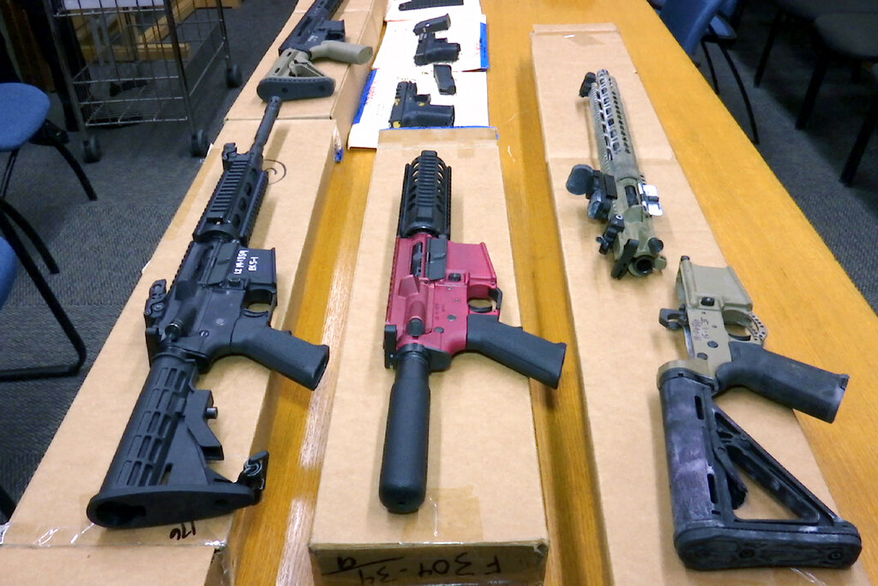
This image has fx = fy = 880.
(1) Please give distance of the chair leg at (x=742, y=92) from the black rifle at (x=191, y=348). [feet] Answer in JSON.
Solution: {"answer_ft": 6.9}
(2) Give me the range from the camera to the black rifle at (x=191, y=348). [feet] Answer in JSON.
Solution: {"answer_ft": 4.1}
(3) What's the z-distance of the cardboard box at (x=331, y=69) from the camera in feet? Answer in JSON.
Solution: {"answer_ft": 6.2}
